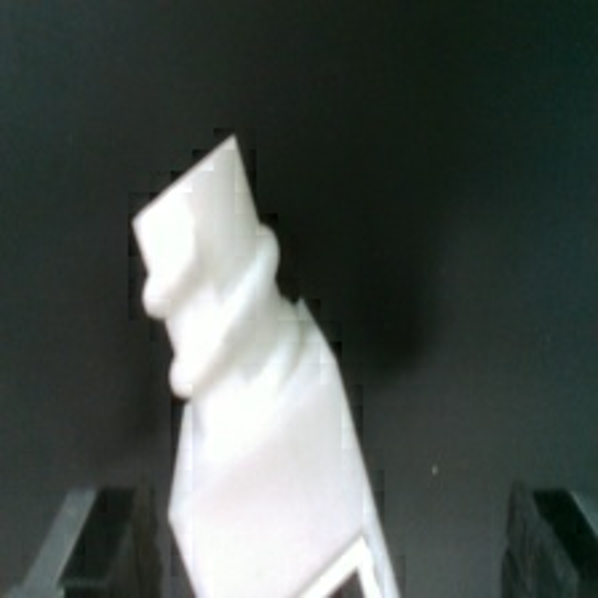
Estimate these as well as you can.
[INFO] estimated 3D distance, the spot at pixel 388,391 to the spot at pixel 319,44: 4.9 centimeters
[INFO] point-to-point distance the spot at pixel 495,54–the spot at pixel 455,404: 4.9 centimeters
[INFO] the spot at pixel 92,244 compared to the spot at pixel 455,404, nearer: The spot at pixel 92,244
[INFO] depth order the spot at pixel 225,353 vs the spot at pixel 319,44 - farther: The spot at pixel 319,44
